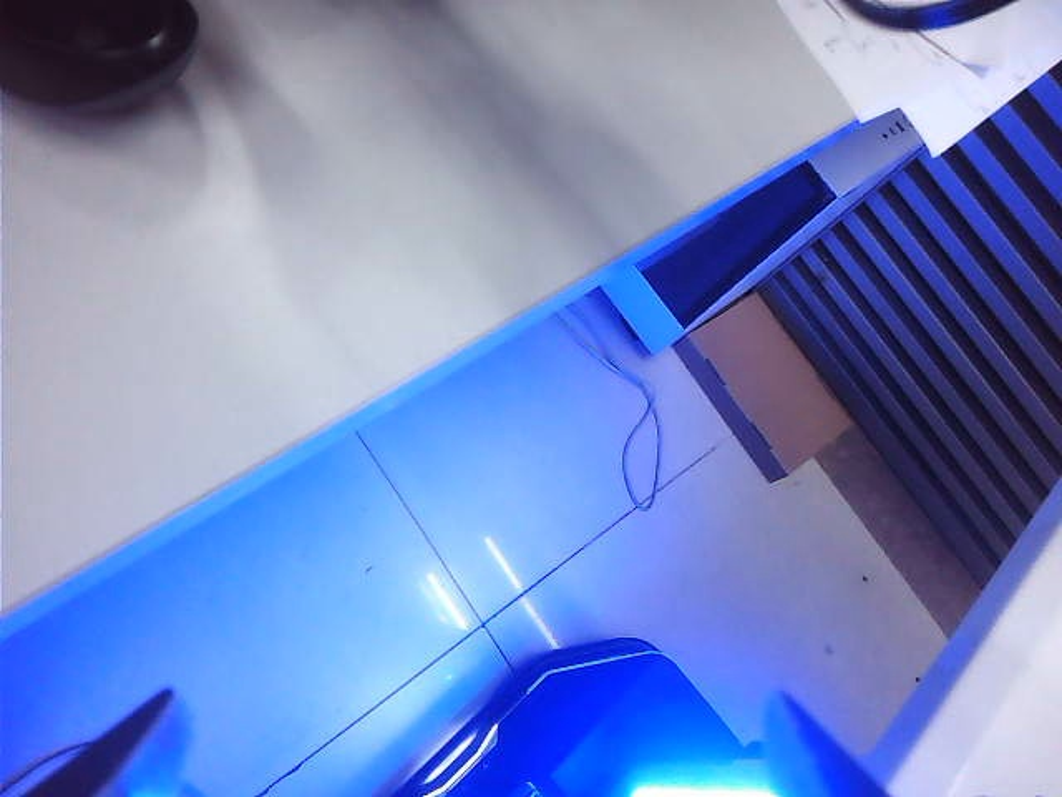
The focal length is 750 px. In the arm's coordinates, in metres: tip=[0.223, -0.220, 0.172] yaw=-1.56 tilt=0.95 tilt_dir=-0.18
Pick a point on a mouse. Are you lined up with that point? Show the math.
Mouse: pixel (72, 53)
Where the gripper would land if it went straight down: (334, 730)
Offset right in the picture ≈ -0.117 m
Offset up in the picture ≈ 0.183 m
Picture right, in the arm's axes = (cos(yaw), sin(yaw)) = (cos(-1.56), sin(-1.56)) = (0.011, -1.000)
Picture up, in the arm's axes = (-sin(yaw), cos(yaw)) = (1.000, 0.011)
Move = offset right × picture right + offset up × picture up = -0.117 × (0.011, -1.000) + 0.183 × (1.000, 0.011) = (0.182, 0.119) m
Target = tip + move = (0.223, -0.220) + (0.182, 0.119) = (0.405, -0.101) m
Distance to move = √(0.182² + 0.119²) = 0.217 m
Lined up (within 0.02 m)? 0.217 ≥ 0.02, so no
